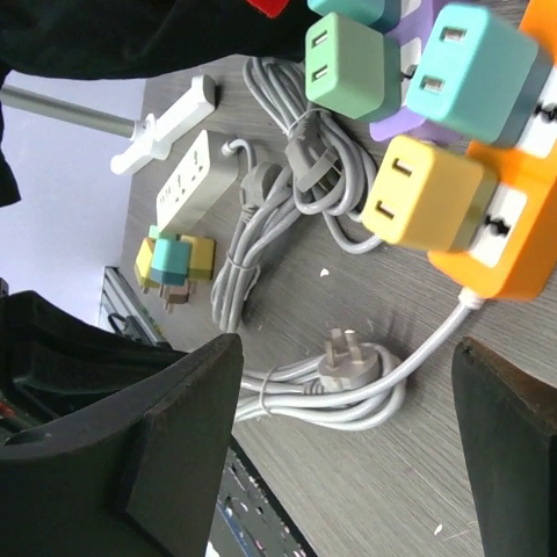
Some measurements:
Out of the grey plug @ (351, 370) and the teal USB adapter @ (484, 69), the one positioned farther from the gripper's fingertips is the grey plug.
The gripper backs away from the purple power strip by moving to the left.
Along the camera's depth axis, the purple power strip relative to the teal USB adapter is farther.
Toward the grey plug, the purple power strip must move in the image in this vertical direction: down.
